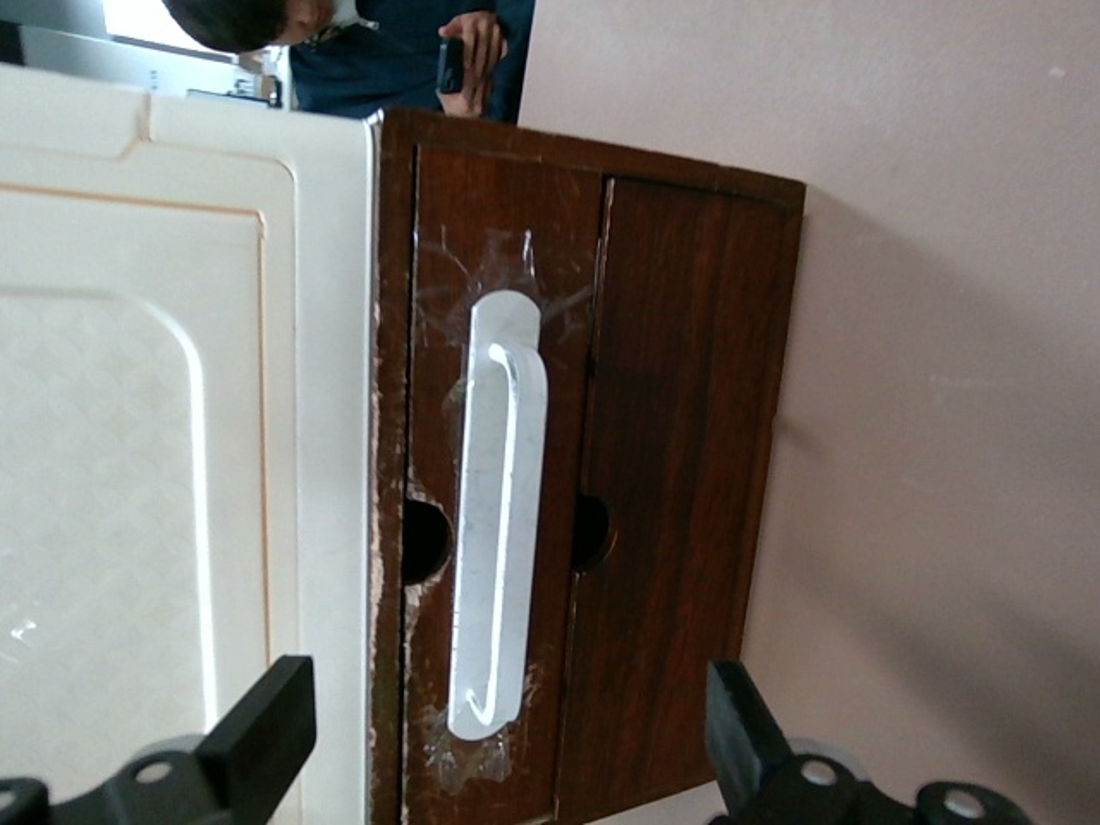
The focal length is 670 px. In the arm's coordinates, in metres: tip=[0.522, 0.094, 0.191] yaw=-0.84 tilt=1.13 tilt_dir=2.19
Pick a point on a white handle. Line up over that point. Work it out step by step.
White handle: pixel (506, 373)
Spot straight below the gripper: (997, 539)
Offset right in the image ≈ -0.109 m
Offset up in the image ≈ 0.064 m
Image right, in the arm's axes = (cos(yaw), sin(yaw)) = (cos(-0.84), sin(-0.84)) = (0.667, -0.745)
Image up, in the arm's axes = (-sin(yaw), cos(yaw)) = (0.745, 0.667)
Move = offset right × image right + offset up × image up = -0.109 × (0.667, -0.745) + 0.064 × (0.745, 0.667) = (-0.025, 0.124) m
New position = tip + move = (0.522, 0.094) + (-0.025, 0.124) = (0.497, 0.218) m
Distance to move = √((-0.025)² + 0.124²) = 0.126 m
Lined up before moving (within 0.02 m)? 0.126 ≥ 0.02, so no
